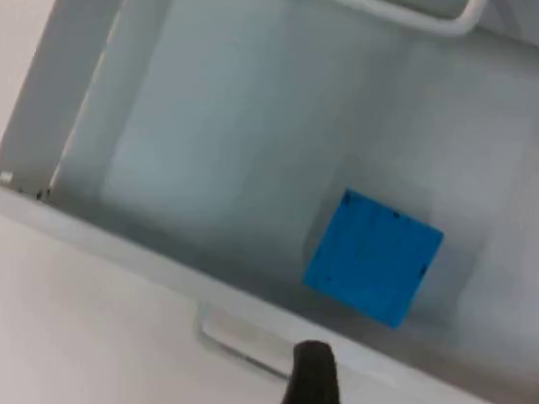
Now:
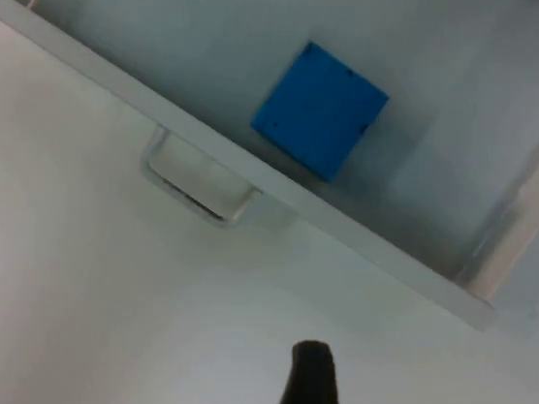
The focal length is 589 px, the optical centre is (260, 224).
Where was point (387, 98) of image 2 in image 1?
[441, 234]
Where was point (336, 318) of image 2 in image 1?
out of view
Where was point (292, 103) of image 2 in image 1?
[344, 255]
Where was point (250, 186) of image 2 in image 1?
hidden
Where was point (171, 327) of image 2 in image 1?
out of view
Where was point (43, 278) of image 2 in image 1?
out of view
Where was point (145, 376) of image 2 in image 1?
out of view
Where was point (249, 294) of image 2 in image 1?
out of view
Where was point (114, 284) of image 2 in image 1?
out of view
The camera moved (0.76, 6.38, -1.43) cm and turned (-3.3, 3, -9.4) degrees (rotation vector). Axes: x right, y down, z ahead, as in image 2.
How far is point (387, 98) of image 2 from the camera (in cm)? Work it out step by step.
Same point in image 1: (441, 234)
Lens distortion: small
Corrected for the turn = (441, 234) rotated by (3.3, -3, 9.4) degrees = (407, 227)
Shift in y = 227 - 98 = 129 px
Pixels from centre = 227 - 224 = 3 px
Depth = (focal length * move down - pixels from centre * move ahead) / shift = (589 * 6.38 - 3 * (-1.43)) / 129 = (3757.82 - (-4.29)) / 129 = 3762.11 / 129 = 29.2 cm
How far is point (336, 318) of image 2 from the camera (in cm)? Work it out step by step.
Same point in image 1: out of view, so can't triangulate
Estimated depth: about 33.4 cm
